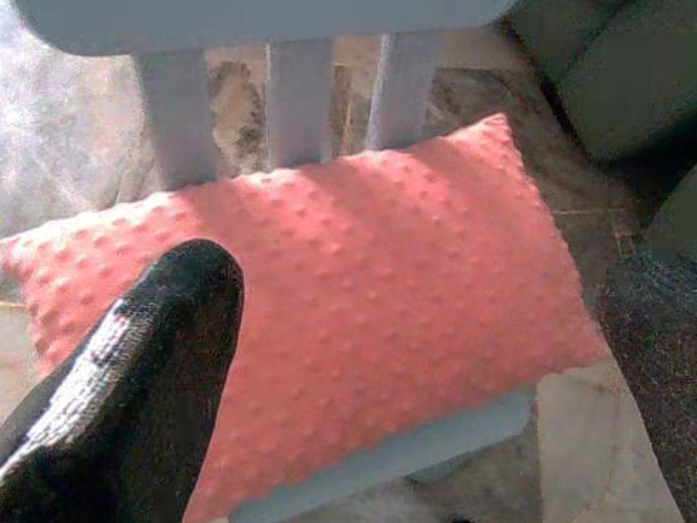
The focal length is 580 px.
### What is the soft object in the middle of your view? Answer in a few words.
A pillow

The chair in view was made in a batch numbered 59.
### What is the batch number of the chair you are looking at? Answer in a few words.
59

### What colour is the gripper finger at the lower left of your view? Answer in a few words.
Black

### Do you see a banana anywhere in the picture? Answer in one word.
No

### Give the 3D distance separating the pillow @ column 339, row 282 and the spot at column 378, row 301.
They're about 3.0 cm apart.

